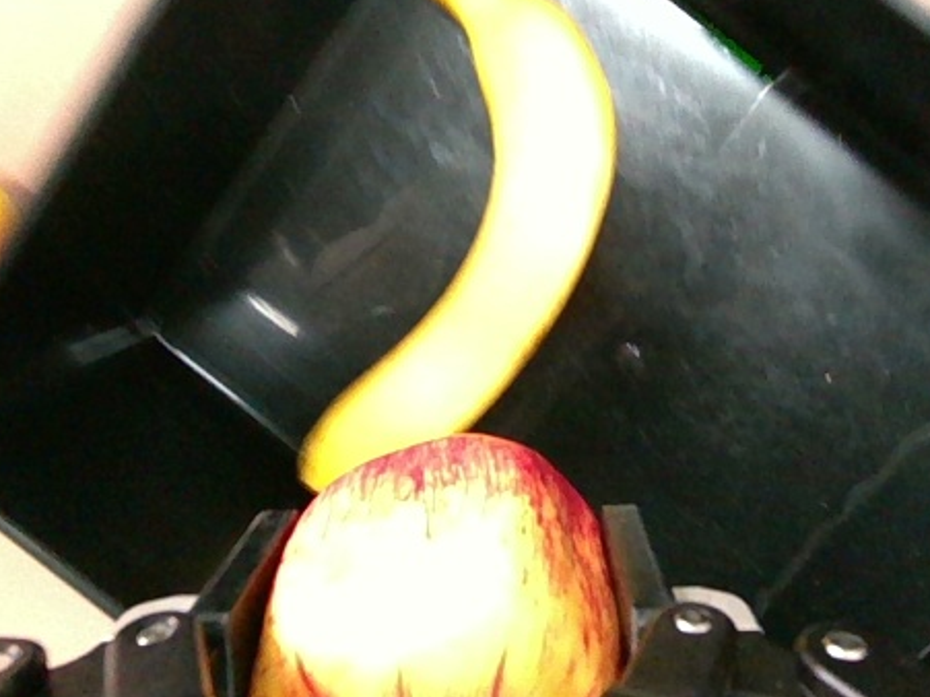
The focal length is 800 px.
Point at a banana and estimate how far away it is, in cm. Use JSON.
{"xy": [543, 81], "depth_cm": 23.9}
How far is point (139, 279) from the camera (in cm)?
27.8
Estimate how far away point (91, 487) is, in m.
0.238
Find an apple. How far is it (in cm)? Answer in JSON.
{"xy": [442, 596], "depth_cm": 12.1}
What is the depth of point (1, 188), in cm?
29.5
